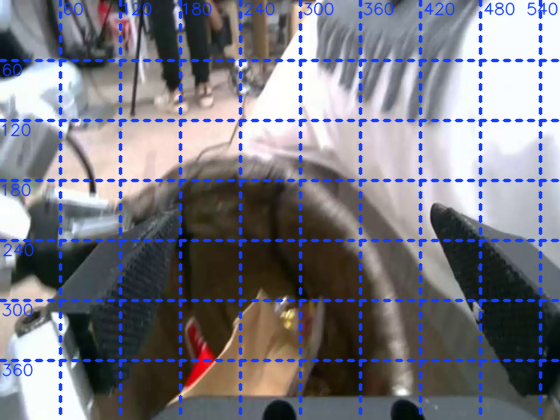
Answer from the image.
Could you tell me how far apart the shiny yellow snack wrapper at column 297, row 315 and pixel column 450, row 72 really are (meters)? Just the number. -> 0.287
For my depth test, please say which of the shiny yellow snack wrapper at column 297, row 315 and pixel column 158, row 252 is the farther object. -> shiny yellow snack wrapper at column 297, row 315
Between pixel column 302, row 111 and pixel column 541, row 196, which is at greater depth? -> pixel column 302, row 111
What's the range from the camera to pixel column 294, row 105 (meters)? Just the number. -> 0.755
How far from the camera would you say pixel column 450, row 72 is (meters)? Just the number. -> 0.348
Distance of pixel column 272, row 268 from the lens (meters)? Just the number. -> 0.289
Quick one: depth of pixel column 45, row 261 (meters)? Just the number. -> 0.201
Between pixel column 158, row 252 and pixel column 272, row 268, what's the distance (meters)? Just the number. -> 0.196
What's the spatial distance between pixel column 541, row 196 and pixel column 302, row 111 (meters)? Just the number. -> 0.551
